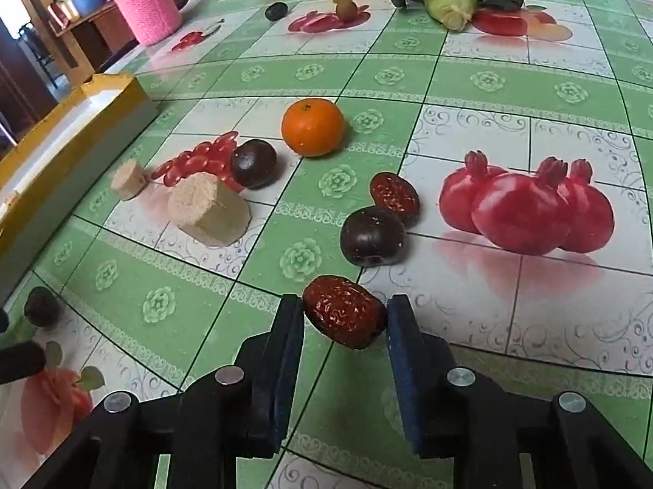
which direction in depth does the wrinkled red date at <341, 308> travel to get to the small orange fruit at <314, 125>: farther from the camera or closer to it?
farther
Up or down: where is the small orange fruit at <314, 125> in the image relative to the wrinkled red date at <341, 308>?
up
Is the small orange fruit at <314, 125> less wide than 0.02 m? Return a boolean.
false
